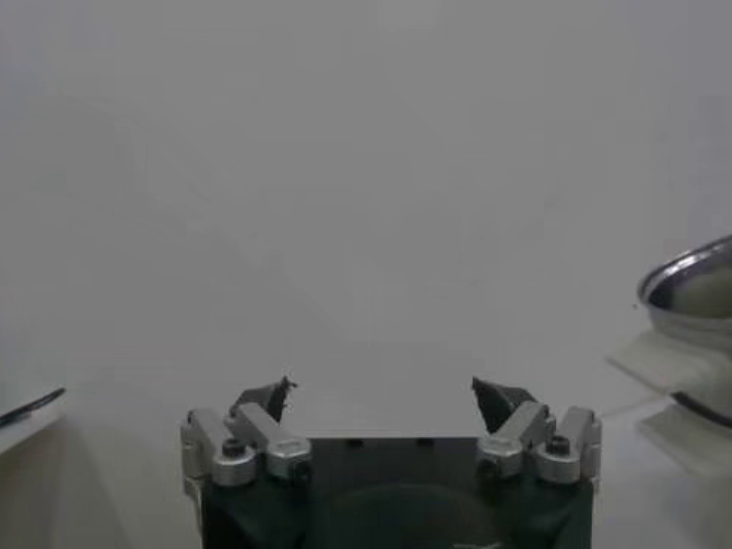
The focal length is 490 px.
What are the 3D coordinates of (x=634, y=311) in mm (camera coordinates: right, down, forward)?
(341, 46, 628)

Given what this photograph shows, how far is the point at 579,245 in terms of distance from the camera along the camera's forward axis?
0.609 m

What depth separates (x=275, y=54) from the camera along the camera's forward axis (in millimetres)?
567

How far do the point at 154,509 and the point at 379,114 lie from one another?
1.943ft

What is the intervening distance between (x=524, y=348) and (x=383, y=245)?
0.731 ft

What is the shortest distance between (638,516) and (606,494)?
0.044 metres

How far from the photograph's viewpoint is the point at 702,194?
60.4 centimetres

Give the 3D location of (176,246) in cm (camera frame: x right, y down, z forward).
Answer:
(-23.3, -3.4, 59.6)

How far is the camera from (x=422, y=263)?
0.607 metres

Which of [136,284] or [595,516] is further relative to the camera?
[136,284]

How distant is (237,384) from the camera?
0.623 m

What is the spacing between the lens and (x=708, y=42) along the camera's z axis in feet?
1.889

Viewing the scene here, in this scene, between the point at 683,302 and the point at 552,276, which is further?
the point at 552,276

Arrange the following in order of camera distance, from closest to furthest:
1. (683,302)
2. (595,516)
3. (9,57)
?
(683,302) → (595,516) → (9,57)

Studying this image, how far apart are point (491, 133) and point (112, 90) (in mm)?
451

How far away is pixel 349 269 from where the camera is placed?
60.6cm

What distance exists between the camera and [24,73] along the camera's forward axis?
1.851 feet

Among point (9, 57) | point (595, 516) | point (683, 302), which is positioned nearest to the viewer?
point (683, 302)

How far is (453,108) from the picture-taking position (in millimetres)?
581

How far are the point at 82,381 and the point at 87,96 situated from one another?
0.353 m

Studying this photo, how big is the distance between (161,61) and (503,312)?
50.9 cm

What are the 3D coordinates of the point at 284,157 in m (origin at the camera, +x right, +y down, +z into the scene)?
(-0.098, -0.139, 0.584)

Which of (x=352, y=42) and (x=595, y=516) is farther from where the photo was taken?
(x=352, y=42)
